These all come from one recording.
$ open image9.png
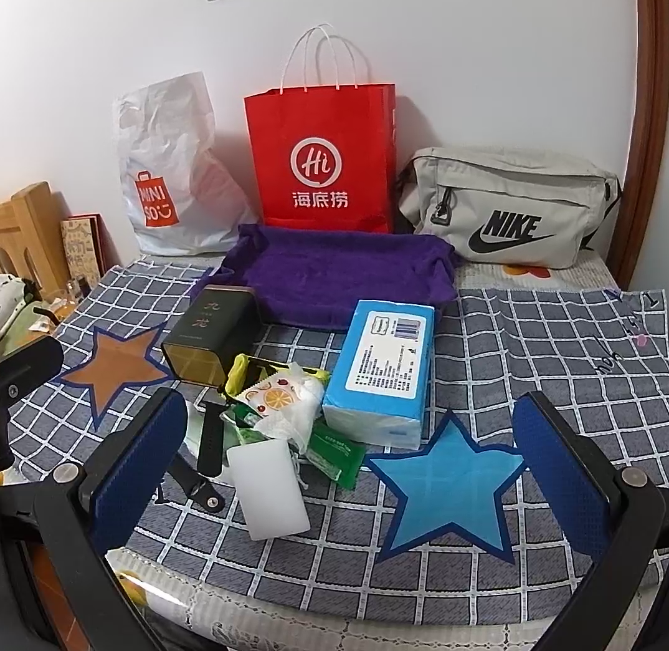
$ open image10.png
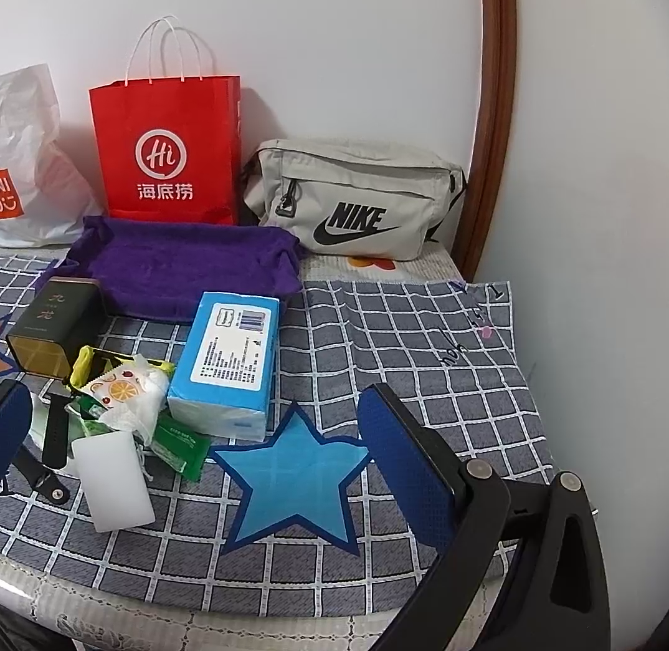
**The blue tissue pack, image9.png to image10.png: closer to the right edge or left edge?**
Left edge.

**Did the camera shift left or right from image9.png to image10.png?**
Right.

